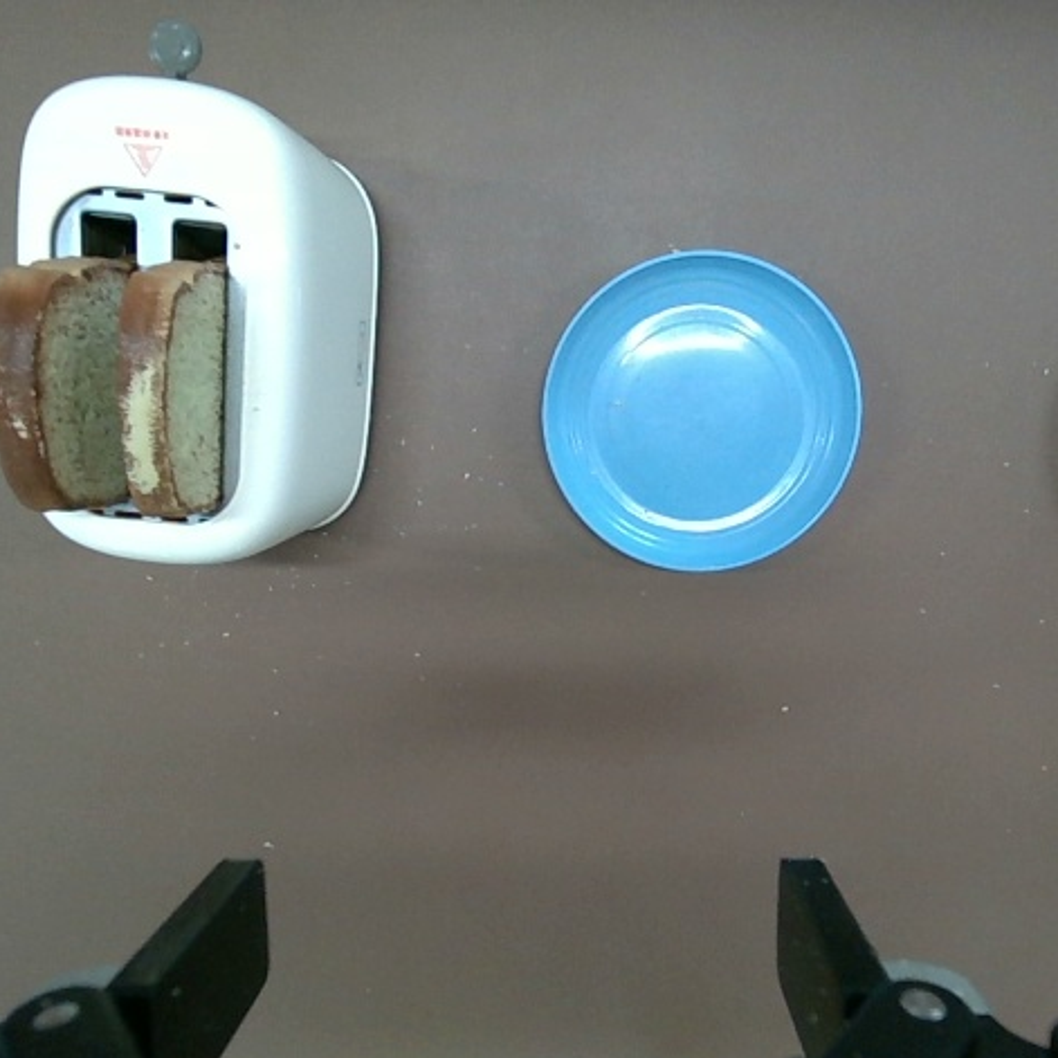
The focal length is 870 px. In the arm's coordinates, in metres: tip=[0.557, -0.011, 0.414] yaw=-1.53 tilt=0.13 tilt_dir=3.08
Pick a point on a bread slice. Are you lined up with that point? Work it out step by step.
Bread slice: at (50, 326)
Spot straight below the gripper: (573, 513)
Error right in the image ≈ -0.197 m
Error up in the image ≈ 0.111 m
Image right, in the arm's axes = (cos(yaw), sin(yaw)) = (cos(-1.53), sin(-1.53)) = (0.041, -0.999)
Image up, in the arm's axes = (-sin(yaw), cos(yaw)) = (0.999, 0.041)
Move = error right × image right + error up × image up = -0.197 × (0.041, -0.999) + 0.111 × (0.999, 0.041) = (0.103, 0.201) m
Goal = tip + move = (0.557, -0.011) + (0.103, 0.201) = (0.660, 0.190) m
Length of the move = √(0.103² + 0.201²) = 0.226 m
Lined up (within 0.02 m)? 0.226 ≥ 0.02, so no
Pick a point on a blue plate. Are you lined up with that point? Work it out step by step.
Blue plate: at (699, 394)
Spot straight below the gripper: (573, 513)
Error right in the image ≈ 0.081 m
Error up in the image ≈ 0.072 m
Image right, in the arm's axes = (cos(yaw), sin(yaw)) = (cos(-1.53), sin(-1.53)) = (0.041, -0.999)
Image up, in the arm's axes = (-sin(yaw), cos(yaw)) = (0.999, 0.041)
Move = error right × image right + error up × image up = 0.081 × (0.041, -0.999) + 0.072 × (0.999, 0.041) = (0.075, -0.078) m
Goal = tip + move = (0.557, -0.011) + (0.075, -0.078) = (0.632, -0.089) m
Length of the move = √(0.075² + (-0.078)²) = 0.108 m
Lined up (within 0.02 m)? 0.108 ≥ 0.02, so no
